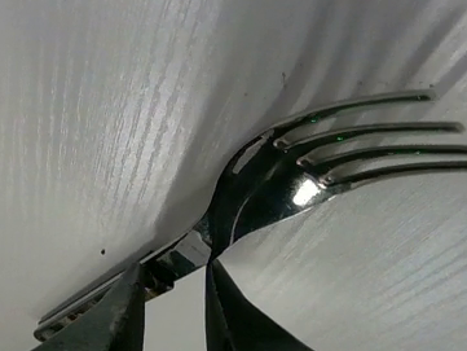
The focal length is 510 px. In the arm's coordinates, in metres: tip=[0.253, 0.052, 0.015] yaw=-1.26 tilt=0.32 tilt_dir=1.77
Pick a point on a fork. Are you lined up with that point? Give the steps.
Fork: pixel (274, 189)
Where the gripper would land: (176, 250)
Offset right in the picture ≈ 0.025 m
Offset up in the picture ≈ 0.035 m
Picture right, in the arm's axes = (cos(yaw), sin(yaw)) = (cos(-1.26), sin(-1.26)) = (0.306, -0.952)
Picture up, in the arm's axes = (-sin(yaw), cos(yaw)) = (0.952, 0.306)
Move = offset right × picture right + offset up × picture up = 0.025 × (0.306, -0.952) + 0.035 × (0.952, 0.306) = (0.041, -0.013) m
Goal = tip + move = (0.253, 0.052) + (0.041, -0.013) = (0.294, 0.039) m
Length of the move = √(0.041² + (-0.013)²) = 0.043 m
Lined up (within 0.02 m)? 0.043 ≥ 0.02, so no
